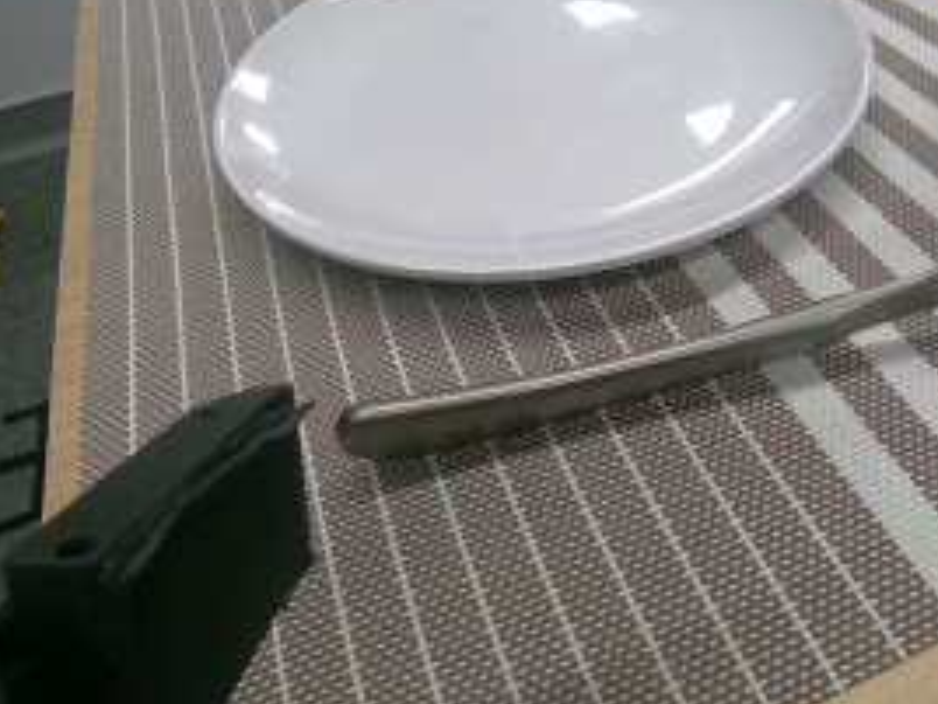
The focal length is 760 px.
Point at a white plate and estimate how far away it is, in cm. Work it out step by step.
Position in the image: (512, 117)
Endpoints: (218, 115), (862, 115)
Span in the image = 862 - 218 = 644 px
True span: about 18.8 cm
Depth = focal length * true span / span in the image = 760 * 18.8 / 644 = 22.2 cm
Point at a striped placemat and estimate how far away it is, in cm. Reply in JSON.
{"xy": [603, 586], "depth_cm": 14.4}
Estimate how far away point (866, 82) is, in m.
0.21
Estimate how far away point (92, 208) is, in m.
0.24
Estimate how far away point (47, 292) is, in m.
1.16
